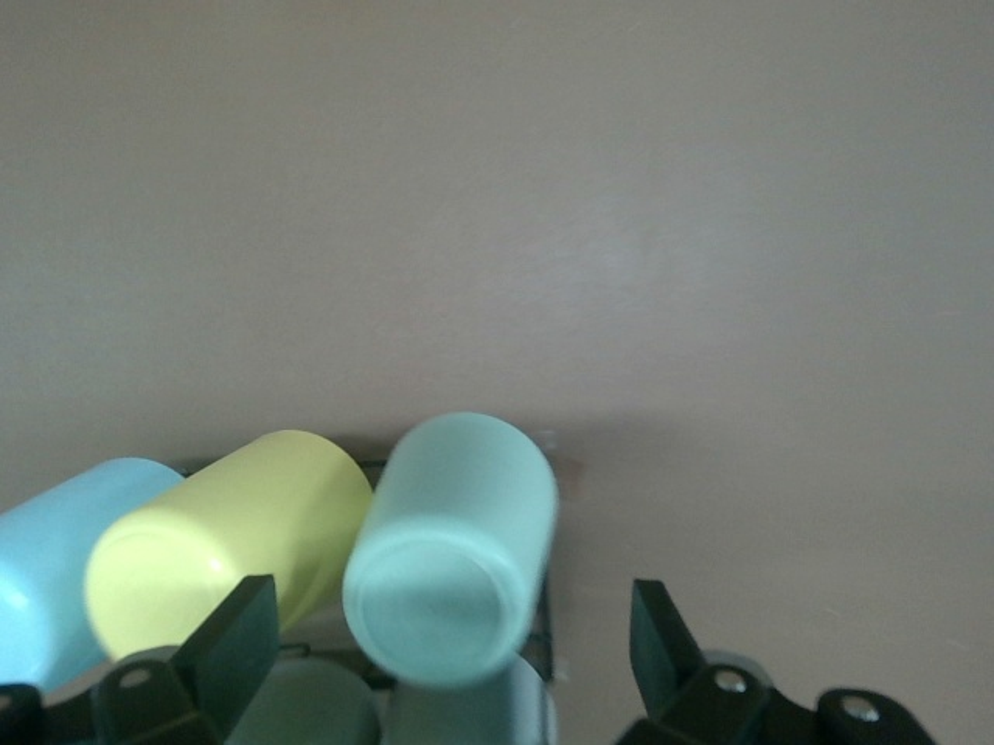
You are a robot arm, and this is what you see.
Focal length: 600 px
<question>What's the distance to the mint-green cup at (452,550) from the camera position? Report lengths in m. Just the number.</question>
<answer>0.176</answer>
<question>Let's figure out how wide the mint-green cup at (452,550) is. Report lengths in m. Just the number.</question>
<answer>0.060</answer>
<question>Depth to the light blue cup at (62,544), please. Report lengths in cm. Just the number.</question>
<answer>20.1</answer>
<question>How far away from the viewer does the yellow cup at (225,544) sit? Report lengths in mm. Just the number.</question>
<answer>184</answer>
